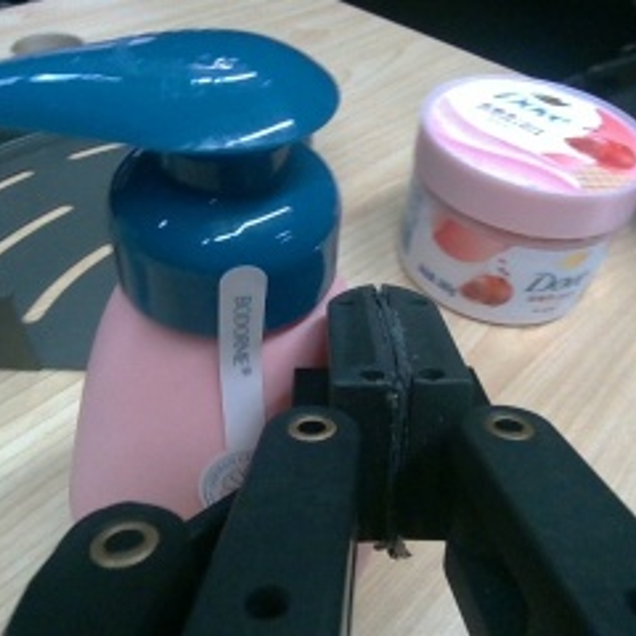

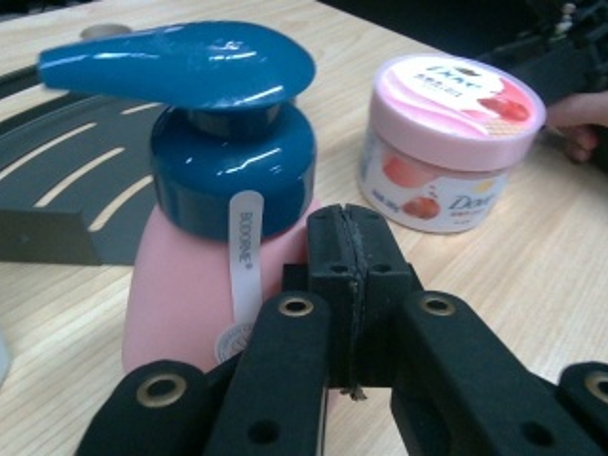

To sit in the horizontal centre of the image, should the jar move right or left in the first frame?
Left.

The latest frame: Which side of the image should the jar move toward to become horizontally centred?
Left.

